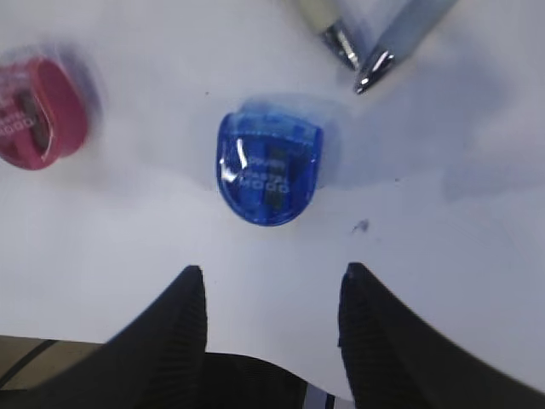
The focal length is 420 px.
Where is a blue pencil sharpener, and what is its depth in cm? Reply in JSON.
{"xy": [269, 152], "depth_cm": 14.2}
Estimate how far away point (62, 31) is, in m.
0.158
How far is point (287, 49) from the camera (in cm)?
14.6
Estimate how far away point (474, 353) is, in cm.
18.0
